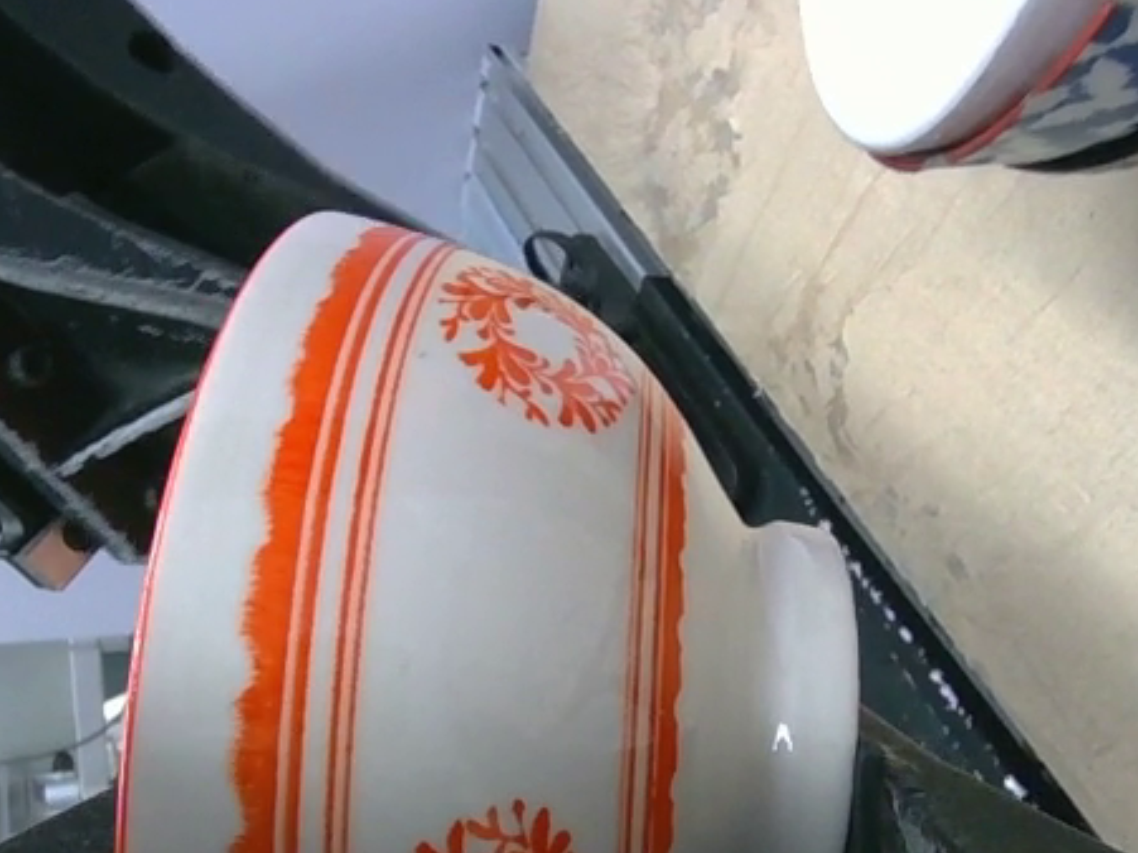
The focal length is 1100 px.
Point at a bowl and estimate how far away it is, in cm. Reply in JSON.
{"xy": [488, 760], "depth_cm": 8.5}
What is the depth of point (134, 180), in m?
0.169
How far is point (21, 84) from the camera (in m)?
0.167
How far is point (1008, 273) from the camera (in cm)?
28.8
